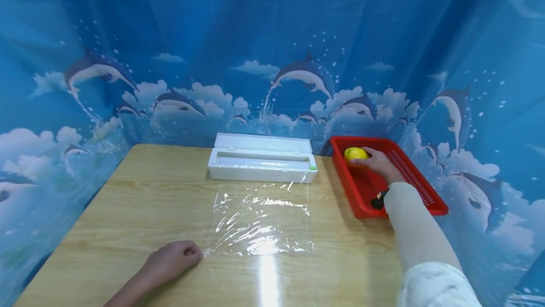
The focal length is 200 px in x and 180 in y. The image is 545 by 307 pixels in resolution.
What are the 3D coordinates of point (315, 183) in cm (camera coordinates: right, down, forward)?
(15.0, 11.6, 71.2)

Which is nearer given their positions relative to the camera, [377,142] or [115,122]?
[115,122]

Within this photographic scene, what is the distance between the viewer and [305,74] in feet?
1.891

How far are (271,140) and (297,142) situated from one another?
9.8cm

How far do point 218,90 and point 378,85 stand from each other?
0.492 m

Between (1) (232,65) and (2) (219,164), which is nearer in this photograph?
(1) (232,65)

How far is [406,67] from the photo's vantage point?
1.959 ft

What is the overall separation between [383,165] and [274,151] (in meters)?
0.335

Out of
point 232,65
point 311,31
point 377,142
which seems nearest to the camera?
point 311,31

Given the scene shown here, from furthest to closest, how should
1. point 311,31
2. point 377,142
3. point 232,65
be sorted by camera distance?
point 377,142 → point 232,65 → point 311,31

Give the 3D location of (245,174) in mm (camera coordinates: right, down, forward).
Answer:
(-86, 71, 639)

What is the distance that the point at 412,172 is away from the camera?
697 mm

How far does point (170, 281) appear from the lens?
43.2 cm

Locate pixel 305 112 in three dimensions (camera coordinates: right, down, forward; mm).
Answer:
(107, -151, 666)

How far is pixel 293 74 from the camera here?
22.67 inches

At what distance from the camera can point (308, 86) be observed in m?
0.601

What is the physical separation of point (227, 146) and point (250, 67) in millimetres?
276

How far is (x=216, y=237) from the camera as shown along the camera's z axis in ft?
1.725

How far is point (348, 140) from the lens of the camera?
743mm

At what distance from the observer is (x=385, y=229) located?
600 mm

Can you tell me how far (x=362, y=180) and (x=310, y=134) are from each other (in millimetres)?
273

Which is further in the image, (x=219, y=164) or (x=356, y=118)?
(x=356, y=118)

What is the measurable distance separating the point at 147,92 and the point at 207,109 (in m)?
0.176
